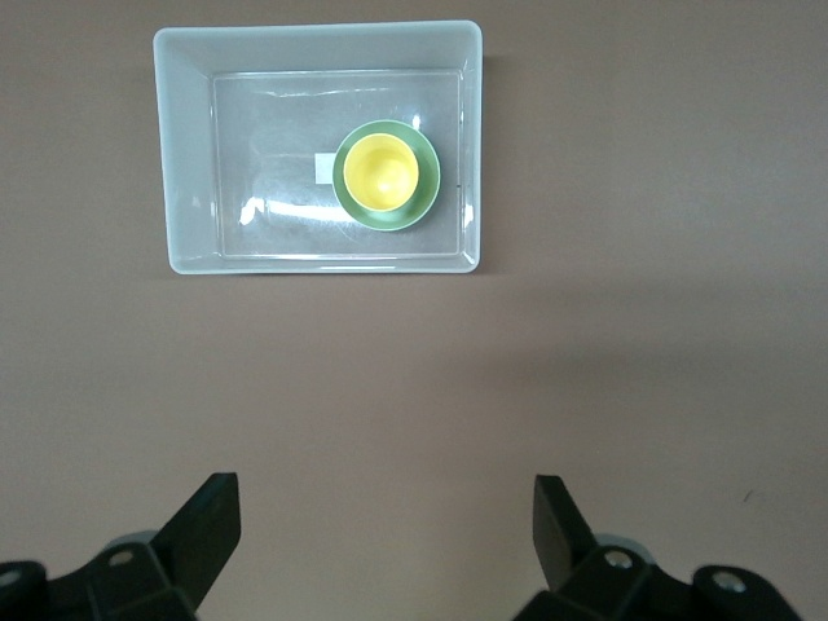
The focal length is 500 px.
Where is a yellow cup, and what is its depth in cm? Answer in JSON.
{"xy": [381, 171], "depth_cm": 55.2}
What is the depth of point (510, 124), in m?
0.580
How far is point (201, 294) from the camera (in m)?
0.619
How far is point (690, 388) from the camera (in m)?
0.617
